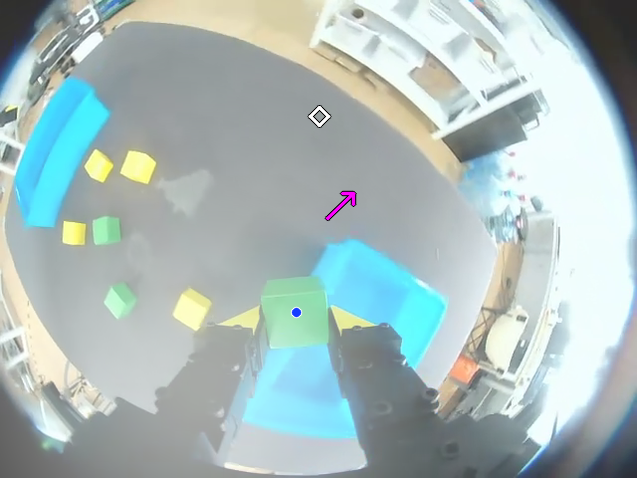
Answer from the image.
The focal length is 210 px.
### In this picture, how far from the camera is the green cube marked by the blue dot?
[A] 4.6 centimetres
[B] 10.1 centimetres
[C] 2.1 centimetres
B

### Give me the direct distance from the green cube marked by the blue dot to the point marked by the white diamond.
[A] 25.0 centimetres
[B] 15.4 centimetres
A

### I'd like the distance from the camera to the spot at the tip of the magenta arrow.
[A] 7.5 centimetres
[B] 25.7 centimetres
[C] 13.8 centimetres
B

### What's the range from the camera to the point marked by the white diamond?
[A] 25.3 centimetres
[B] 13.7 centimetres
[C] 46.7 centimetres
A

